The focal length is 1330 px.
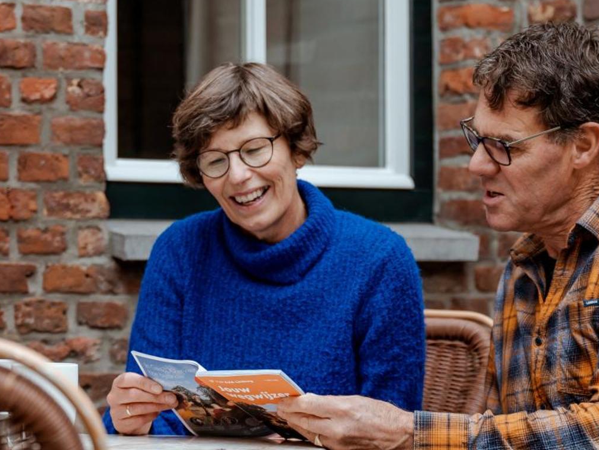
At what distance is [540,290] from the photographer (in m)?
2.20

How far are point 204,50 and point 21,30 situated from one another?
688mm

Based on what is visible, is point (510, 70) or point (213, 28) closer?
point (510, 70)

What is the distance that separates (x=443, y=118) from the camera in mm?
4279

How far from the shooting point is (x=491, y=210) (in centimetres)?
217

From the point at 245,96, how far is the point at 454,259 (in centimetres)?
175

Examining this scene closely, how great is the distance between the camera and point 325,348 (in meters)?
2.42

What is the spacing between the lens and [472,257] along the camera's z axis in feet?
13.6

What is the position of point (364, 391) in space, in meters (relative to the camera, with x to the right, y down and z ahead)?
(0.12, 0.30, 2.40)

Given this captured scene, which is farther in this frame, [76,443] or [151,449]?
[151,449]

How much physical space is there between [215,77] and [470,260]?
179cm

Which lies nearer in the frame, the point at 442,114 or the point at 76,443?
the point at 76,443

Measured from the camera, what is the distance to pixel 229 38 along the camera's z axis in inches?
163

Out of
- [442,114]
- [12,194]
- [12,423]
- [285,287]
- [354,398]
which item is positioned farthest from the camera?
[442,114]

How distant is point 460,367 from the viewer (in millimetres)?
2843

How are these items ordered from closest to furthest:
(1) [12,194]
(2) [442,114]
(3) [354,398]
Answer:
(3) [354,398] < (1) [12,194] < (2) [442,114]

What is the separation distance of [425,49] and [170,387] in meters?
2.49

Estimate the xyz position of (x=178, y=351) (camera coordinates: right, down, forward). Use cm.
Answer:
(-24, 24, 258)

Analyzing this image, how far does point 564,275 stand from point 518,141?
225 mm

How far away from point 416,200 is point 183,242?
173 centimetres

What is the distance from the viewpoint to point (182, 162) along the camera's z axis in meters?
2.63

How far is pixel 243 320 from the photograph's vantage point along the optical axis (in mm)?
2519

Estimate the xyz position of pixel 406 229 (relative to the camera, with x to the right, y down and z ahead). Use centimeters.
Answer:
(33, 2, 416)
